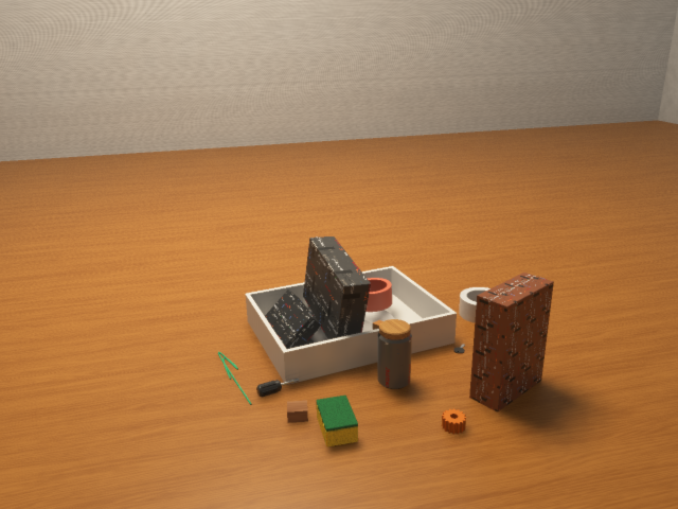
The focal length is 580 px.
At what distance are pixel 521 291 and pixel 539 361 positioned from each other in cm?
17.7

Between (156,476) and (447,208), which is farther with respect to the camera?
(447,208)

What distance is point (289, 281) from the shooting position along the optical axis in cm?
165.0

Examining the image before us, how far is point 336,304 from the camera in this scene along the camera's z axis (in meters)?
1.210

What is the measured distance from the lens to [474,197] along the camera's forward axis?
2.411m

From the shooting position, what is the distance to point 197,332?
138.3cm

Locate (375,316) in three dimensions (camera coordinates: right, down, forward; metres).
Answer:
(0.088, 0.150, 1.410)

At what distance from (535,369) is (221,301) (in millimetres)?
805

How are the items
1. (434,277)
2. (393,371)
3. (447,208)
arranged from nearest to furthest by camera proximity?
(393,371) → (434,277) → (447,208)

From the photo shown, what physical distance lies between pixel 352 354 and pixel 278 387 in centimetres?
17.2

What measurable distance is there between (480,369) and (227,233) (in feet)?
3.937

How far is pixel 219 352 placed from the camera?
1.289m

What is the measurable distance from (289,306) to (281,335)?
78mm

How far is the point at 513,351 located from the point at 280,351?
44.8 centimetres

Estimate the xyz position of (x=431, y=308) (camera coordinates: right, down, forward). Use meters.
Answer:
(0.218, 0.126, 1.370)

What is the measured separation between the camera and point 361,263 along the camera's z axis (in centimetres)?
176.6

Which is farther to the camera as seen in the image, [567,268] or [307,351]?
[567,268]

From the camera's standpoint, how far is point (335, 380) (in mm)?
1185

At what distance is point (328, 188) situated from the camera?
2598mm

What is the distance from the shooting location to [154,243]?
6.457ft

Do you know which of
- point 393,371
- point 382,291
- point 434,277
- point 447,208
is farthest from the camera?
point 447,208

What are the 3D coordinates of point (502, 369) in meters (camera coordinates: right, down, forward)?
(0.293, 0.206, 1.045)
